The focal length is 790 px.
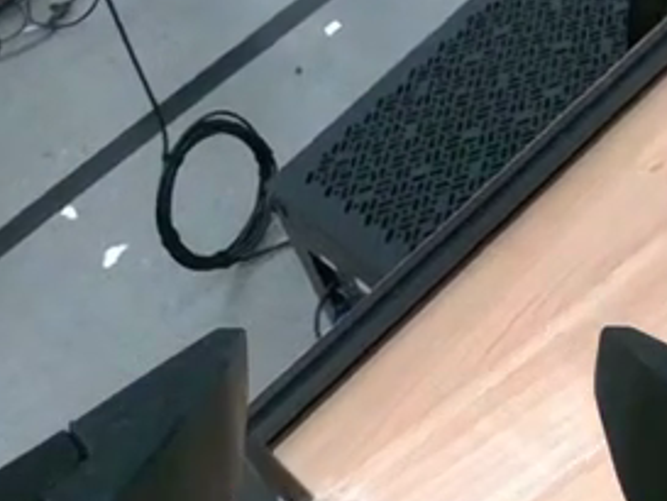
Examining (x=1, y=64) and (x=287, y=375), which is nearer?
(x=287, y=375)

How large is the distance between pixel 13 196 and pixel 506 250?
1.52m

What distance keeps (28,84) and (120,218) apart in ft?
1.80

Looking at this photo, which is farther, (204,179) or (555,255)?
(204,179)

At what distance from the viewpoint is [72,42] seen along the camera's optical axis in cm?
198.5

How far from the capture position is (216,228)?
1.52 meters

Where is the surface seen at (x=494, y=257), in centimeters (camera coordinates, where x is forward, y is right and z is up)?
(44.7, 9.2, -0.4)

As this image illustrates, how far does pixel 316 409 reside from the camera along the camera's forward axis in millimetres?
422

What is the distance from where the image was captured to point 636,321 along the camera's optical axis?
397 millimetres

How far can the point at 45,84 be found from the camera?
1922mm

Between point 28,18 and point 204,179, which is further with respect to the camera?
point 28,18

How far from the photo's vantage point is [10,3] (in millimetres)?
2124

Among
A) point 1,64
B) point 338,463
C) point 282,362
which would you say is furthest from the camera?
point 1,64

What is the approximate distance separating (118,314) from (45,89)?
70.9cm

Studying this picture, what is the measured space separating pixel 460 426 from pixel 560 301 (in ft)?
0.29

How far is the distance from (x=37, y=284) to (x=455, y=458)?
4.486 ft

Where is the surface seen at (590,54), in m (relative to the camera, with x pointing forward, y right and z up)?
(0.847, 0.280, 0.213)

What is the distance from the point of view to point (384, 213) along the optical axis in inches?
31.69

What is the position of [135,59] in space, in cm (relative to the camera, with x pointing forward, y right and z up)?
(186.6, -46.5, 44.9)

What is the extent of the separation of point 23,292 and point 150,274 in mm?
273

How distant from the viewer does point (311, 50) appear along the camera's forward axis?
177.6cm

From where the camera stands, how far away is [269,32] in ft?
6.02

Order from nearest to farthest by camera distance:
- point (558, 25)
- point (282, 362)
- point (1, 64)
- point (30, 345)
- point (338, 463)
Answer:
point (338, 463)
point (558, 25)
point (282, 362)
point (30, 345)
point (1, 64)
